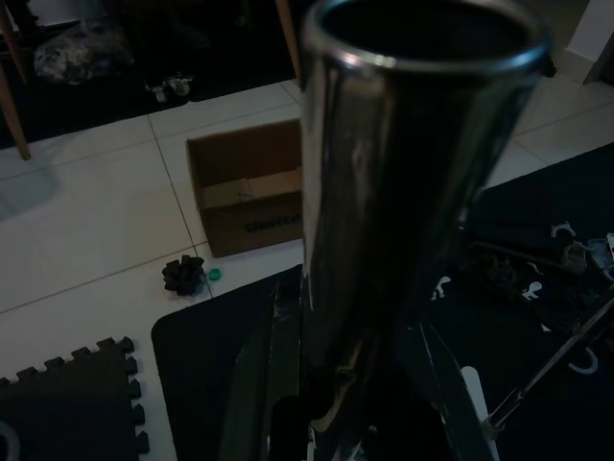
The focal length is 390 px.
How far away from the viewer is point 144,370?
81.5 cm

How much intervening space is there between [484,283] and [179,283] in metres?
0.715

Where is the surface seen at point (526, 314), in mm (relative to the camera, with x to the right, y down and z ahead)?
(491, 189, 883)

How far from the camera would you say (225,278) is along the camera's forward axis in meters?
0.968

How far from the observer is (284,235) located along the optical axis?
1.016m

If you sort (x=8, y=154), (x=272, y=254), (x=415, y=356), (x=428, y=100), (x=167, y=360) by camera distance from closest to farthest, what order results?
1. (x=428, y=100)
2. (x=415, y=356)
3. (x=167, y=360)
4. (x=272, y=254)
5. (x=8, y=154)

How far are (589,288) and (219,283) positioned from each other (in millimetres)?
901

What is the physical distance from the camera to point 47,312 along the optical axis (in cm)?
91.2

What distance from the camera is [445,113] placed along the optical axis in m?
0.043

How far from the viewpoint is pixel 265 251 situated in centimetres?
102.2

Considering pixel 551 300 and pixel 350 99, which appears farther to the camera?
pixel 551 300

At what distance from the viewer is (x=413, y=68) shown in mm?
41

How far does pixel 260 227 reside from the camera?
96.4 centimetres

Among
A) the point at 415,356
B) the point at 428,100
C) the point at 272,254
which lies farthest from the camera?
the point at 272,254

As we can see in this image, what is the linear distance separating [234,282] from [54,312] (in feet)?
1.410

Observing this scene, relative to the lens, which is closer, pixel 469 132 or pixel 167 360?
pixel 469 132

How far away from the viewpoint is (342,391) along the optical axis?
6.8cm

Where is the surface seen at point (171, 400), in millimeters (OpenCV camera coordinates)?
(-280, 337, 767)

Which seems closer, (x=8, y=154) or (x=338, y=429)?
(x=338, y=429)

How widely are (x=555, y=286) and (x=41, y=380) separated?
1164mm

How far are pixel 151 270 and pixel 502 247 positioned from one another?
2.942ft

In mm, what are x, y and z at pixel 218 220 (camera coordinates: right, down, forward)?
(-220, -27, 908)

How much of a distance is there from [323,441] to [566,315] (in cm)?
99.0
